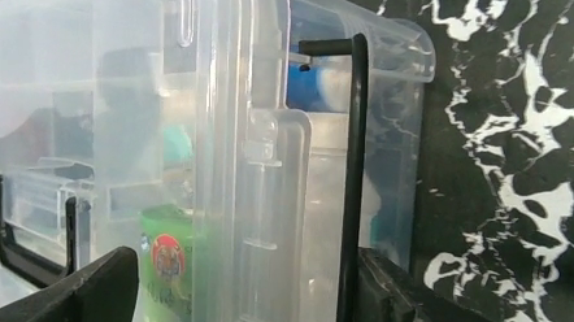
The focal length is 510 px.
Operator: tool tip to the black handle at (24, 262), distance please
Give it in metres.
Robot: 0.112
